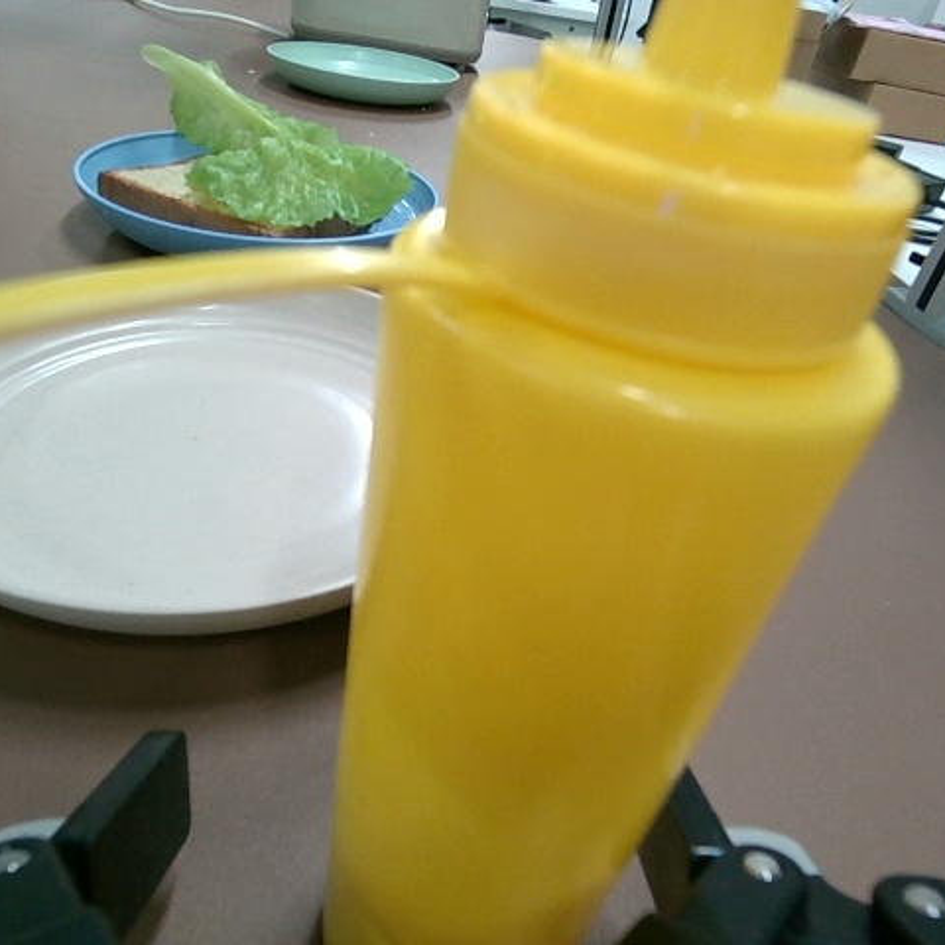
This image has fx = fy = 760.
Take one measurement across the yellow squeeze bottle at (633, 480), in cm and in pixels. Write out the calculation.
True span: about 4.7 cm
Edges: (376, 452), (830, 502)
Span in pixels = sqrt((830 - 376)^2 + (502 - 452)^2) = 457 px
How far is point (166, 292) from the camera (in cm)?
11.0
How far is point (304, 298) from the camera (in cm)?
32.3
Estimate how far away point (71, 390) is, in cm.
26.3
